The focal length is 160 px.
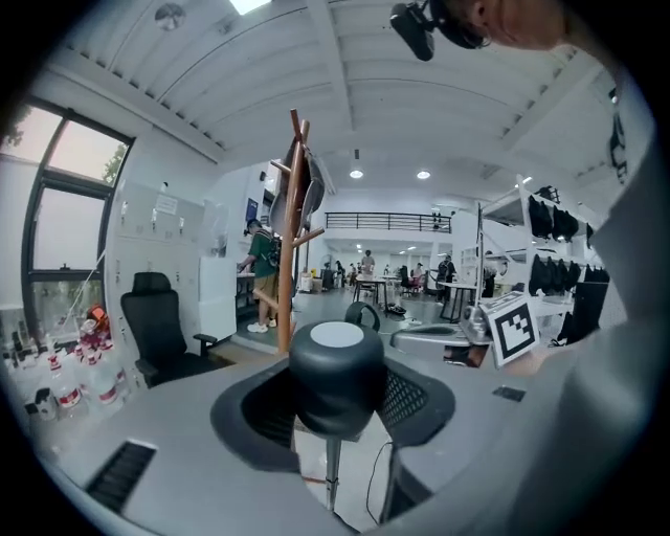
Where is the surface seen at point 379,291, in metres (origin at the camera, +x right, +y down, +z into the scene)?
(1.195, 0.679, 4.278)

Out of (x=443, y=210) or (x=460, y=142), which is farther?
(x=443, y=210)

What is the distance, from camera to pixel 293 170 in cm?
40.4

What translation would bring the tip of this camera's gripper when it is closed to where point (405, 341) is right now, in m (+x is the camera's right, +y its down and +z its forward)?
(0.084, 0.046, 0.078)

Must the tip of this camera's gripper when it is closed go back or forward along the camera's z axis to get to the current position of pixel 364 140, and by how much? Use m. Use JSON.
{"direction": "forward", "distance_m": 1.354}

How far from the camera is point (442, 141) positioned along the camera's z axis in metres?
1.236

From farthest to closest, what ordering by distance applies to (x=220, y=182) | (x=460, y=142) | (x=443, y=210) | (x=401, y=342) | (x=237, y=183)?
1. (x=443, y=210)
2. (x=237, y=183)
3. (x=220, y=182)
4. (x=460, y=142)
5. (x=401, y=342)

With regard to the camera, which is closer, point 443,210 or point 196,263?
point 196,263

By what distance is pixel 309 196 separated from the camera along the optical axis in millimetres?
394

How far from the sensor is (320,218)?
21.144 ft

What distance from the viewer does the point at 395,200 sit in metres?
6.147

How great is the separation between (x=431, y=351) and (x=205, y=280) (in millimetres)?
2103

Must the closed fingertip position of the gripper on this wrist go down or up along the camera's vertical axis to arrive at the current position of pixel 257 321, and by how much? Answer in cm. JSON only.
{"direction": "down", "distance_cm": 86.6}

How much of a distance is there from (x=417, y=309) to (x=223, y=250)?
160.97 inches

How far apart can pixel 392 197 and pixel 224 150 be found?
6094 mm

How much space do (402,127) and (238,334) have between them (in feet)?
10.508

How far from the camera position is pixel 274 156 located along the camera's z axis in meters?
1.775

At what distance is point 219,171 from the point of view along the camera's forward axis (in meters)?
1.888

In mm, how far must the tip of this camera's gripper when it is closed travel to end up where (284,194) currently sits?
449

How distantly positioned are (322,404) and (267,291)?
7.186 feet

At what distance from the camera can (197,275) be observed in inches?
55.77

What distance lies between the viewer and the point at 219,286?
5.543ft

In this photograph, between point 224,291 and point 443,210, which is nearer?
point 224,291

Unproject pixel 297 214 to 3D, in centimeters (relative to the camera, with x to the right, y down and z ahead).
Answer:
(-10.6, -14.6, 41.3)

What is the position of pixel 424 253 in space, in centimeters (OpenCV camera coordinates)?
(370.3, -56.6, 613.3)

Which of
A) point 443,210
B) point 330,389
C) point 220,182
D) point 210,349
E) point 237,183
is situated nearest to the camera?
point 330,389

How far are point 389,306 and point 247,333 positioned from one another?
286.4 cm
